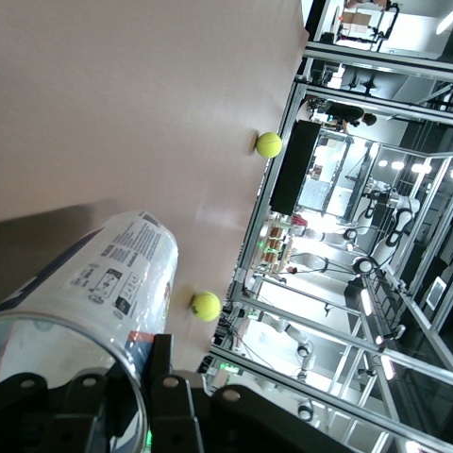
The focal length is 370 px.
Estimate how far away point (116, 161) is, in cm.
32.3
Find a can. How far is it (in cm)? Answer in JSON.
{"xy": [92, 310], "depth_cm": 13.9}
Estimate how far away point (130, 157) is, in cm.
34.5
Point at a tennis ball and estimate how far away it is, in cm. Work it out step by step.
Position in the image: (206, 306)
Edge pixels: (196, 296), (216, 316)
Span in the image = √((216 - 196)² + (316 - 296)²) = 28 px
Real span ≈ 6.7 cm
Depth = focal length · real span / span in the image = 370 · 6.7 / 28 = 88.5 cm
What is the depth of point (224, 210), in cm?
86.4
